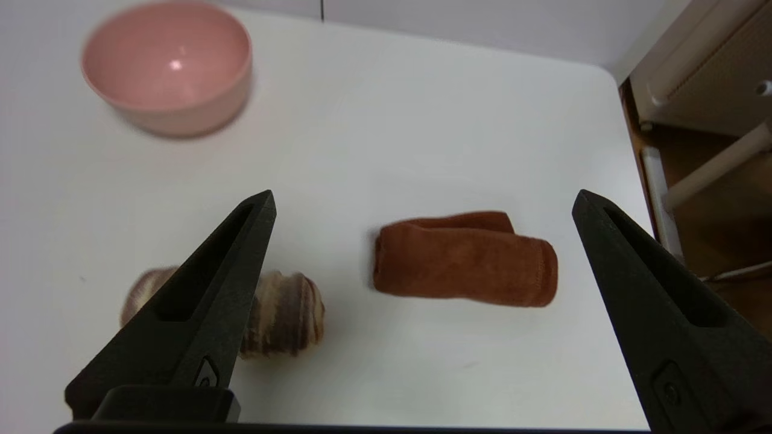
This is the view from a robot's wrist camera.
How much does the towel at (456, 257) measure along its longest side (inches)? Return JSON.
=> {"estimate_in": 6.1}
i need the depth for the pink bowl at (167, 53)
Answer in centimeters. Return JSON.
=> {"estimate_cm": 42.5}
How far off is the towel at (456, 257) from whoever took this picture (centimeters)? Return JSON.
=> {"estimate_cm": 32.1}
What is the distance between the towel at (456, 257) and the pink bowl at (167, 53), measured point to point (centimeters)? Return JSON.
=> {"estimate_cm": 38.1}
